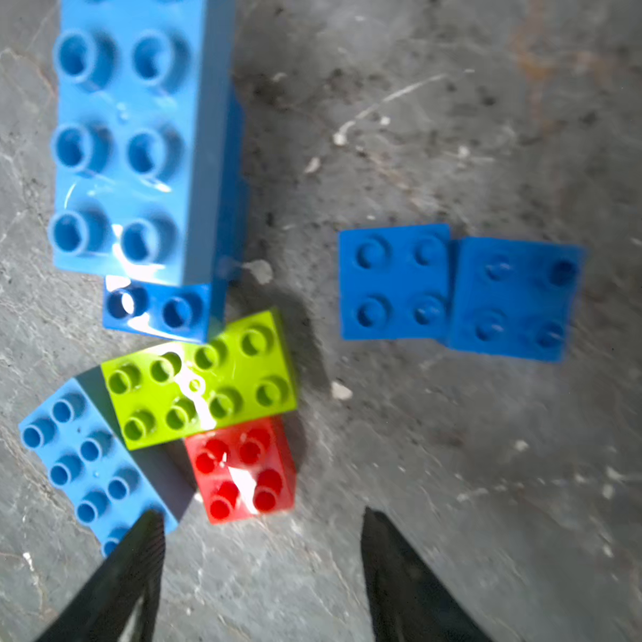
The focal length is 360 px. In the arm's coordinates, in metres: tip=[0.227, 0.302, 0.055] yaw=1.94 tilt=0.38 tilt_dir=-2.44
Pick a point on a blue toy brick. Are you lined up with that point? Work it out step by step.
Blue toy brick: at (162, 311)
Where the gripper would land: (281, 473)
Offset right in the picture ~ -0.030 m
Offset up in the picture ~ 0.053 m
Picture right, in the arm's axes = (cos(yaw), sin(yaw)) = (cos(1.94), sin(1.94)) = (-0.361, 0.933)
Picture up, in the arm's axes = (-sin(yaw), cos(yaw)) = (-0.933, -0.361)
Move = offset right * picture right + offset up * picture up = -0.030 * (-0.361, 0.933) + 0.053 * (-0.933, -0.361) = (-0.039, -0.047) m
Goal = tip + move = (0.227, 0.302) + (-0.039, -0.047) = (0.188, 0.255) m
Length of the move = sqrt((-0.039)**2 + (-0.047)**2) = 0.061 m
Lined up (within 0.02 m)? 0.061 >= 0.02, so no
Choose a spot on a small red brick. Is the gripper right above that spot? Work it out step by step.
Small red brick: at (243, 472)
Where the gripper would land: (281, 473)
Offset right in the picture ~ -0.013 m
Offset up in the picture ~ 0.000 m
Picture right, in the arm's axes = (cos(yaw), sin(yaw)) = (cos(1.94), sin(1.94)) = (-0.361, 0.933)
Picture up, in the arm's axes = (-sin(yaw), cos(yaw)) = (-0.933, -0.361)
Move = offset right * picture right + offset up * picture up = -0.013 * (-0.361, 0.933) + 0.000 * (-0.933, -0.361) = (0.005, -0.012) m
Goal = tip + move = (0.227, 0.302) + (0.005, -0.012) = (0.232, 0.290) m
Length of the move = sqrt(0.005**2 + (-0.012)**2) = 0.013 m
Lined up (within 0.02 m)? 0.013 < 0.02, so yes
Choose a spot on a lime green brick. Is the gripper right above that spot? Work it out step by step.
Lime green brick: at (200, 378)
Where the gripper would land: (281, 473)
Offset right in the picture ~ -0.027 m
Offset up in the picture ~ 0.031 m
Picture right, in the arm's axes = (cos(yaw), sin(yaw)) = (cos(1.94), sin(1.94)) = (-0.361, 0.933)
Picture up, in the arm's axes = (-sin(yaw), cos(yaw)) = (-0.933, -0.361)
Move = offset right * picture right + offset up * picture up = -0.027 * (-0.361, 0.933) + 0.031 * (-0.933, -0.361) = (-0.019, -0.036) m
Goal = tip + move = (0.227, 0.302) + (-0.019, -0.036) = (0.208, 0.266) m
Length of the move = sqrt((-0.019)**2 + (-0.036)**2) = 0.041 m
Lined up (within 0.02 m)? 0.041 >= 0.02, so no
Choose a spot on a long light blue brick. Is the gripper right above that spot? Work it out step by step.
Long light blue brick: at (134, 138)
Where the gripper would land: (281, 473)
Offset right in the picture ~ -0.026 m
Offset up in the picture ~ 0.087 m
Picture right, in the arm's axes = (cos(yaw), sin(yaw)) = (cos(1.94), sin(1.94)) = (-0.361, 0.933)
Picture up, in the arm's axes = (-sin(yaw), cos(yaw)) = (-0.933, -0.361)
Move = offset right * picture right + offset up * picture up = -0.026 * (-0.361, 0.933) + 0.087 * (-0.933, -0.361) = (-0.072, -0.056) m
Goal = tip + move = (0.227, 0.302) + (-0.072, -0.056) = (0.155, 0.246) m
Length of the move = sqrt((-0.072)**2 + (-0.056)**2) = 0.091 m
Lined up (within 0.02 m)? 0.091 >= 0.02, so no
